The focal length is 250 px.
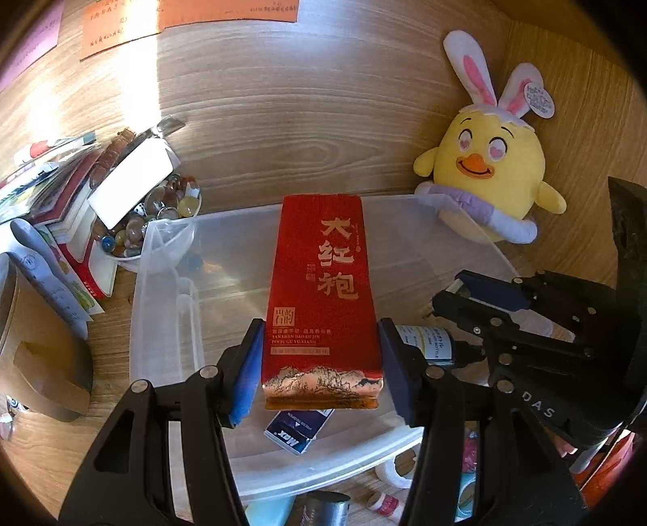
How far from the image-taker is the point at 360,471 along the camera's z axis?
2.72 inches

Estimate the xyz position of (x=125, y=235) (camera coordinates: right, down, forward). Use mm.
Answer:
(-159, -22, 153)

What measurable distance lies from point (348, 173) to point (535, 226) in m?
0.25

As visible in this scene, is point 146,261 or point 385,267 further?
point 385,267

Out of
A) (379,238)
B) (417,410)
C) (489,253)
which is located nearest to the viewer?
(417,410)

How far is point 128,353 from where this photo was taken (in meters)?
0.15

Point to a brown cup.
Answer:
[45,364]

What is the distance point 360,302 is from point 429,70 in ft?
0.98

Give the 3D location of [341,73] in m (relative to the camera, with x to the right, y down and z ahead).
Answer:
(0.019, -0.196, 0.204)

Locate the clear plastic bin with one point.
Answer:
(162, 291)

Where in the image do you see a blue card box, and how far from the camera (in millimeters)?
(297, 429), 127 millimeters

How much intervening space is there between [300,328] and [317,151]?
0.22 meters

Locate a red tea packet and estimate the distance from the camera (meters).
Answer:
(322,295), 0.123 meters

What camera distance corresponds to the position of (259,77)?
0.594 feet

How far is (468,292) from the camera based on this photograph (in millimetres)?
153

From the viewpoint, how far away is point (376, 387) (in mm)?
99

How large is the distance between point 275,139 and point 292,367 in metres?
0.23

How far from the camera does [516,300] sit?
0.13 metres

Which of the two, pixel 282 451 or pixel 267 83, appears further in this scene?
pixel 267 83

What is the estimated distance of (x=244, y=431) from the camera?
0.426ft

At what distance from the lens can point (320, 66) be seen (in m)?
0.19
